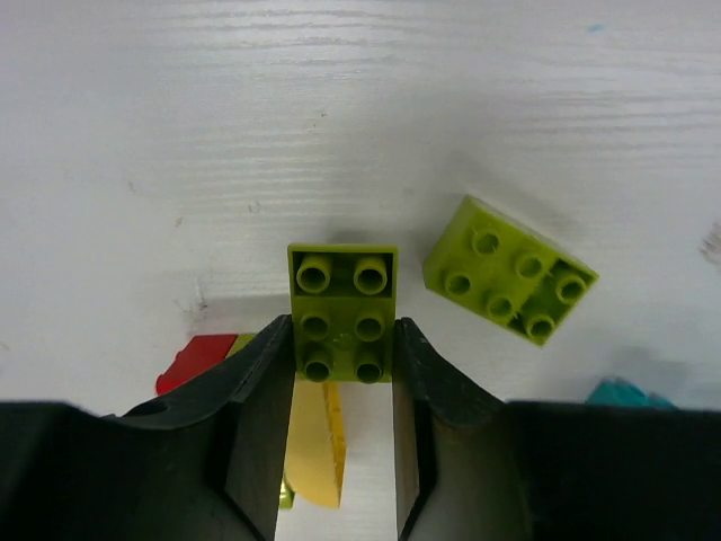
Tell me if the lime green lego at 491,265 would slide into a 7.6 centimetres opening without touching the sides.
Yes

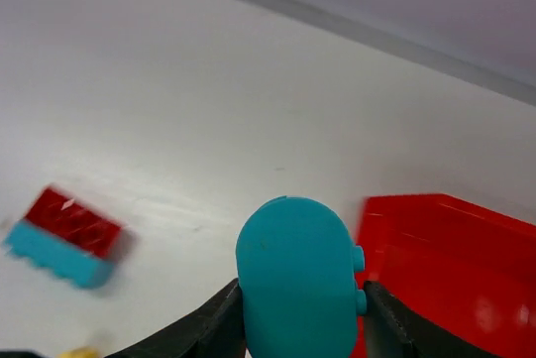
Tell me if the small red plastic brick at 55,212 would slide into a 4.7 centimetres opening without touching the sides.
Yes

